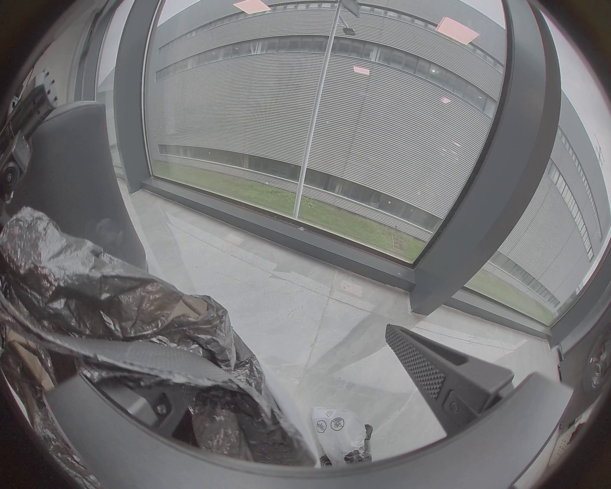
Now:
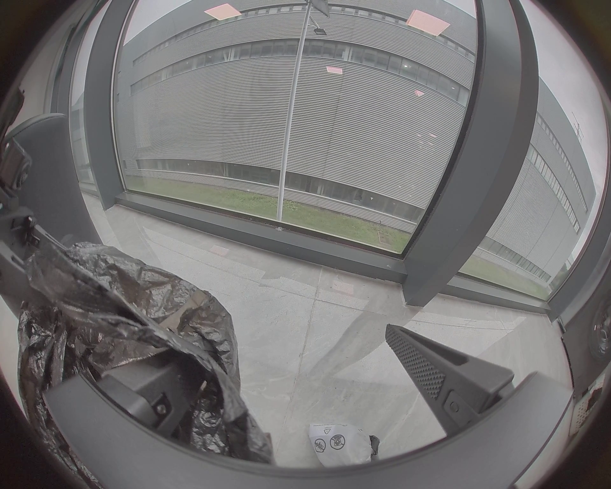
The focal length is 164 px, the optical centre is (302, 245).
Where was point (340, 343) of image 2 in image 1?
[347, 339]
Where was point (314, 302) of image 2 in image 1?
[328, 299]
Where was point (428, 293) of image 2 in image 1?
[433, 303]
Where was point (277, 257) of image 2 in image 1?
[295, 252]
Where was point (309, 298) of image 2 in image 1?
[323, 294]
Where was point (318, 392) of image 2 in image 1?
[324, 380]
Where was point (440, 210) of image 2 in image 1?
[455, 222]
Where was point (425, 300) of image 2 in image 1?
[430, 310]
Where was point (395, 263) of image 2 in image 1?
[405, 271]
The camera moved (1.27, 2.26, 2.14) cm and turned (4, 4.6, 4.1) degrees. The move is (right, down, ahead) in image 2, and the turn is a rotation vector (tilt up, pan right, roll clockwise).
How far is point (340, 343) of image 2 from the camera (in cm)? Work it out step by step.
Same point in image 1: (347, 339)
Lens distortion: too large to triangulate
Depth by eye ≈ 28.1 cm
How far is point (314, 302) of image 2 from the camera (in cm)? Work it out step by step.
Same point in image 1: (328, 299)
Lens distortion: small
Without the rotation = (328, 299) rotated by (-4, -4.6, -4.1) degrees = (319, 310)
Disparity in y = 310 − 302 = 8 px, too small to triangulate
Depth by eye ≈ 34.6 cm
